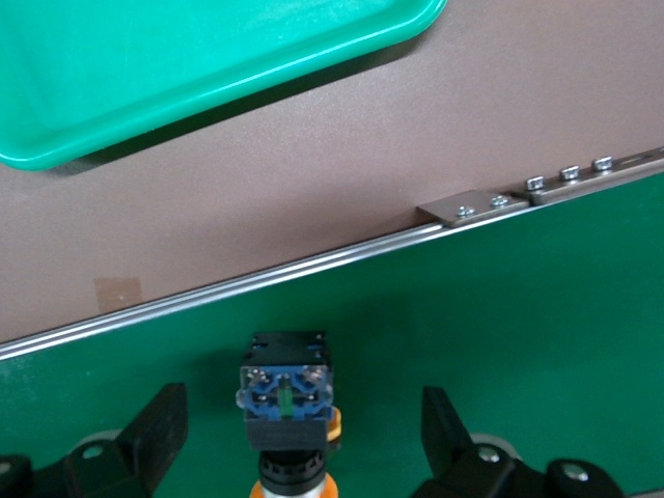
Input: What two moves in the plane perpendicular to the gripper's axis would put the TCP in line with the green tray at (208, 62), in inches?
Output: 2.2 left; 6.1 up
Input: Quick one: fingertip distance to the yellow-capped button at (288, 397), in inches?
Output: 0.7
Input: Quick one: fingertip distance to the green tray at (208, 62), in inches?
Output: 7.0
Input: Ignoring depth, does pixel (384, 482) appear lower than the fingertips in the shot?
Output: yes
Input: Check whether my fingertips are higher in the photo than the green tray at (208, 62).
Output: no
